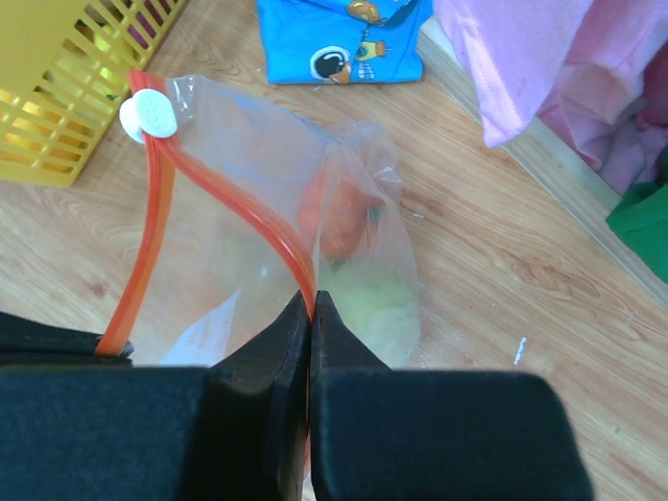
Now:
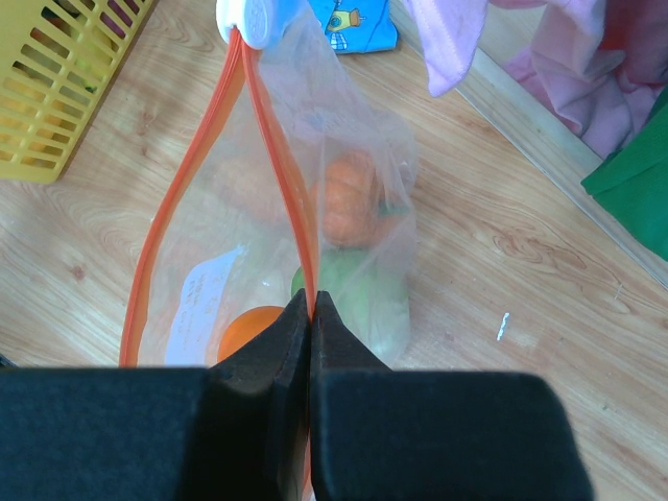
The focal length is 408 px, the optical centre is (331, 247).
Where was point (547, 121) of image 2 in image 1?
[568, 157]
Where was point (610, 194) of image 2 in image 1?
[635, 234]
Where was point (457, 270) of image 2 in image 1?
[477, 296]
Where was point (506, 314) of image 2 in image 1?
[523, 339]
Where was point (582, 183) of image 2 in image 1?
[607, 220]
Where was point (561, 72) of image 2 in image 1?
[585, 114]
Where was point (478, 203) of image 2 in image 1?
[497, 230]
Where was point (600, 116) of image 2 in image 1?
[617, 153]
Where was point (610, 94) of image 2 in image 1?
[627, 133]
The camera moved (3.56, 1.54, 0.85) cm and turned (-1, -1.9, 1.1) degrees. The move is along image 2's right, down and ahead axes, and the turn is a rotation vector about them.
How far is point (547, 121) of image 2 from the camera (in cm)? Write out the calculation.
Same point in image 1: (568, 157)
Lens distortion: small
Corrected for the turn = (568, 157) rotated by (1, 1.9, -1.1) degrees = (586, 143)
Shift in x = 586 − 547 = 39 px
Pixels from centre = 586 − 331 = 255 px
Depth = (focal length × move right − pixels from centre × move ahead) ÷ shift = (408 × 3.56 − 255 × 0.85) ÷ 39 = (1452.48 − 216.75) ÷ 39 = 1235.73 ÷ 39 = 31.7 cm
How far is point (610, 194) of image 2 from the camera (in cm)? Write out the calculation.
Same point in image 1: (635, 234)
Lens distortion: small
Corrected for the turn = (635, 234) rotated by (1, 1.9, -1.1) degrees = (656, 220)
Shift in x = 656 − 610 = 46 px
Pixels from centre = 656 − 331 = 325 px
Depth = (focal length × move right − pixels from centre × move ahead) ÷ shift = (408 × 3.56 − 325 × 0.85) ÷ 46 = (1452.48 − 276.25) ÷ 46 = 1176.23 ÷ 46 = 25.6 cm
